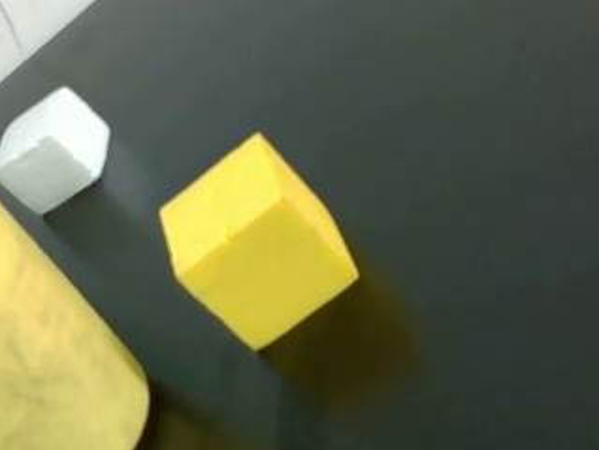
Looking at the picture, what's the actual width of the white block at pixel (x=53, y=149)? 4.7 centimetres
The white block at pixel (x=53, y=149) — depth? 44.5 centimetres
